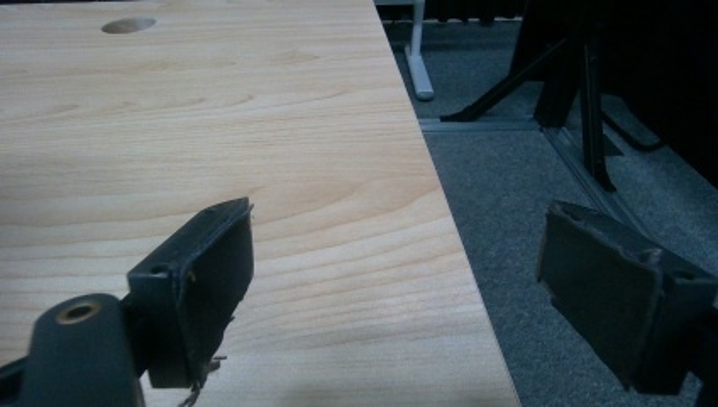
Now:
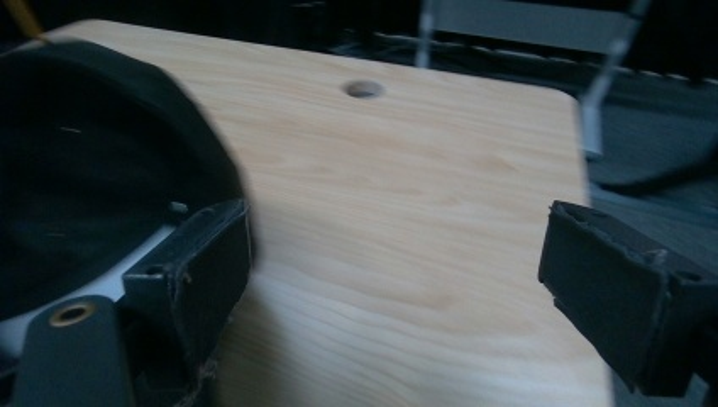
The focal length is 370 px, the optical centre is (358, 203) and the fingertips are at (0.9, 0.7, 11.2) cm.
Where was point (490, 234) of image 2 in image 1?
[296, 117]
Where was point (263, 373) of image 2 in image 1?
out of view
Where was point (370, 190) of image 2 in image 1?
[136, 113]
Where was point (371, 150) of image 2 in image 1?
[140, 75]
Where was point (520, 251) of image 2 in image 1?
[334, 122]
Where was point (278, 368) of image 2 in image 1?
out of view
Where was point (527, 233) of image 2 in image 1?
[337, 104]
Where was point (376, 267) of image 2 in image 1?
[151, 186]
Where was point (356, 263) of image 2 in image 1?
[120, 191]
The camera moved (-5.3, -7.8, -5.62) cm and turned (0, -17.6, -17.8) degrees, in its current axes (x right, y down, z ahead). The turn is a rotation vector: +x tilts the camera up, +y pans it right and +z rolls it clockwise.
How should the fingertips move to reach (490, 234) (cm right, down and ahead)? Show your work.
In image 1: (296, 117)
Lens distortion: small
Corrected for the turn = (296, 117) rotated by (0, 17.6, 17.8) degrees = (438, 119)
Disparity in y = 119 - 234 = -115 px
Pixels from centre = 119 - 203 = -84 px
Depth = (focal length * move down - pixels from centre * move ahead) / disparity = (370 * (-7.8) - (-84) * (-5.62)) / (-115) = (-2886 - 472.08) / (-115) = -3358.08 / (-115) = 29.2 cm
Right of the camera = (x - centre x) * depth / focal length = (490 - 358) * 29.2 / 370 = 10.4 cm
Down from the camera = (y - centre y) * depth / focal length = (234 - 203) * 29.2 / 370 = 2.4 cm
From the fingertips = (right, down, depth) - fingertips = (10.4, 2.4, 29.2) - (0.9, 0.7, 11.2) = (9.5, 1.7, 18.0) cm
Is that point where the fingertips would close? no
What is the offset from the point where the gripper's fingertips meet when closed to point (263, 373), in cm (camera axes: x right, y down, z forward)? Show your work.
In image 1: out of view, so can't triangulate
Depth ~ 21.2 cm
Right of the camera ~ -5.5 cm
Down from the camera ~ 9.9 cm
From the fingertips = (right, down, depth) - fingertips = (-5.5, 9.9, 21.2) - (0.9, 0.7, 11.2) = (-6.4, 9.2, 10.0) cm
Is that point where the fingertips would close? no
